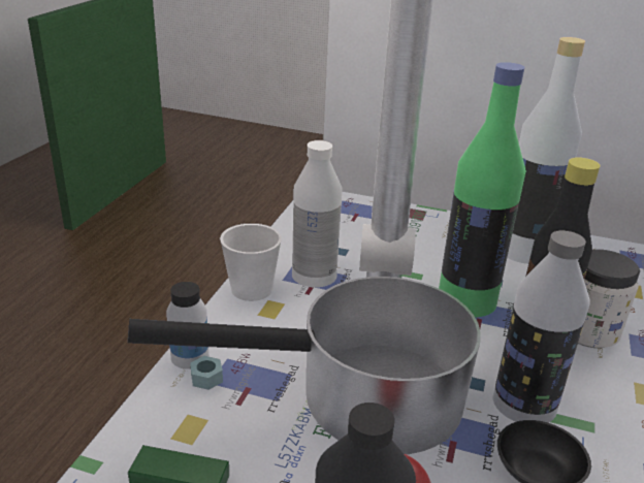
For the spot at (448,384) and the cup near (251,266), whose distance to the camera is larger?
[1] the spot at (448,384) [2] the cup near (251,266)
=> [2]
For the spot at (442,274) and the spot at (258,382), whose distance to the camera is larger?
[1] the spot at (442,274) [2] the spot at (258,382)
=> [1]
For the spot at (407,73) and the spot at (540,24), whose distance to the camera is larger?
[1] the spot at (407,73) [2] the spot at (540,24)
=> [2]
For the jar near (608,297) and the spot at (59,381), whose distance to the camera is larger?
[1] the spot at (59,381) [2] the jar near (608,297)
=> [1]
